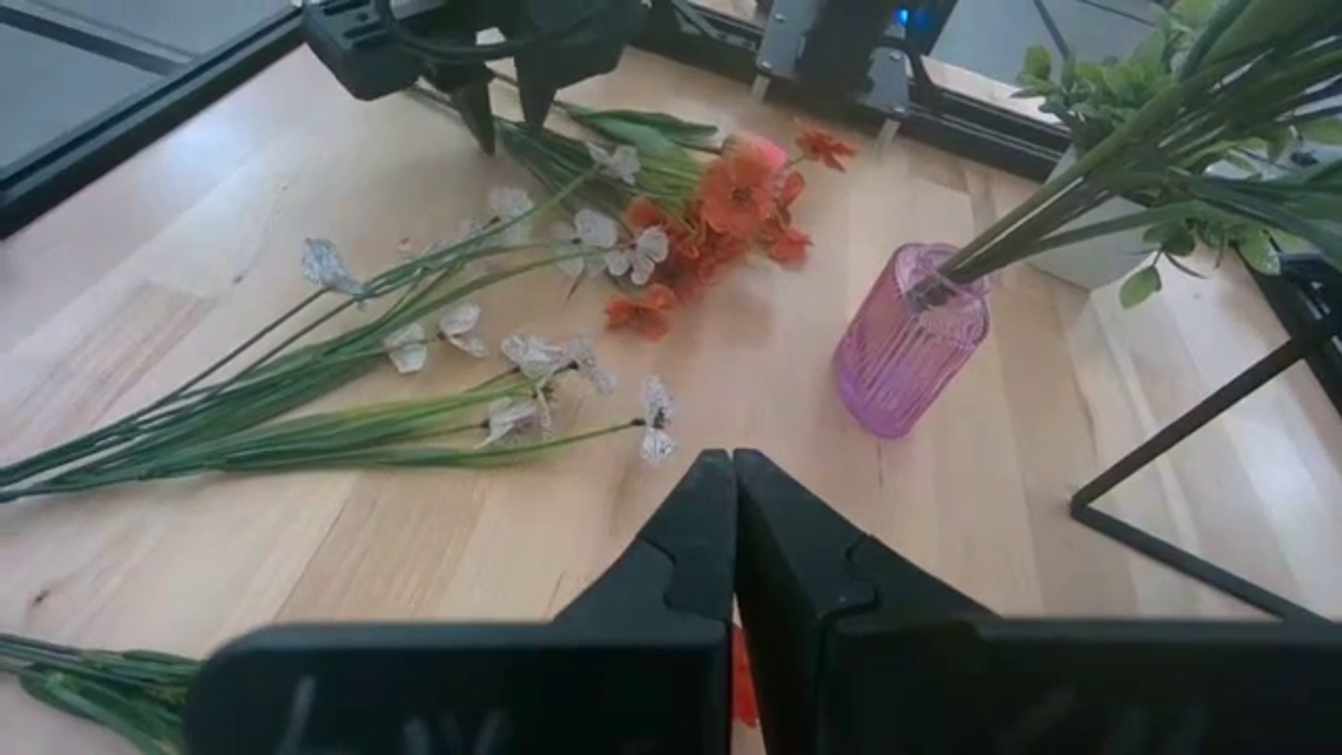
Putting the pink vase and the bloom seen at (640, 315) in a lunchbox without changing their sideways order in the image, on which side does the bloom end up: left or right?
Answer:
Left
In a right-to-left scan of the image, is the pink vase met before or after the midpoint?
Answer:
Before
